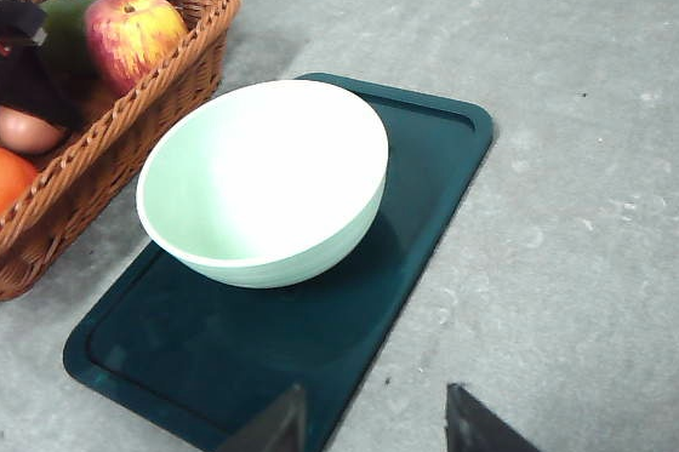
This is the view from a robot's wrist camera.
Q: Let's figure out how wide the bowl at pixel (261, 188) is. (in millimeters) Just the number.
A: 130
Q: Report the depth value at the egg at pixel (24, 133). (in millimeters) Just the number.
A: 385
Q: Let me know the depth of the orange at pixel (5, 173). (in millimeters) Just the number.
A: 328
